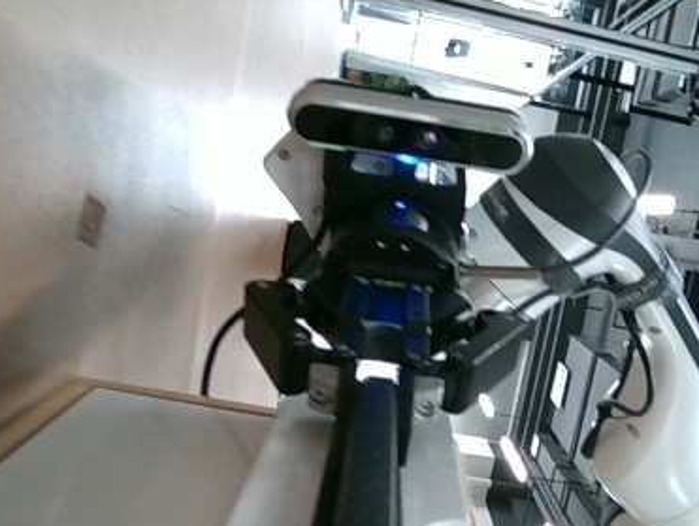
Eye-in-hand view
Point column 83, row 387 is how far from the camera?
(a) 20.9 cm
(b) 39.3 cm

b

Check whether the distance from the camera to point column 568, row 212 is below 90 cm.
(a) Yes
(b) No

a

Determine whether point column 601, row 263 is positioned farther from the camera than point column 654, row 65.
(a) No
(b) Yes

a

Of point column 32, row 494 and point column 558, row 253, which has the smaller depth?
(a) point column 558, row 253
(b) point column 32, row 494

b

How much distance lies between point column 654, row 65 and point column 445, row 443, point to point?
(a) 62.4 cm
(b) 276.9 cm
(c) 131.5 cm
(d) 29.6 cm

c

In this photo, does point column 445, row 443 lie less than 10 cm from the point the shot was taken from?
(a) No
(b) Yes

a

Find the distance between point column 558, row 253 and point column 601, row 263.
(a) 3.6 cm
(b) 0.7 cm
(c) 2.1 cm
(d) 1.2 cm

a

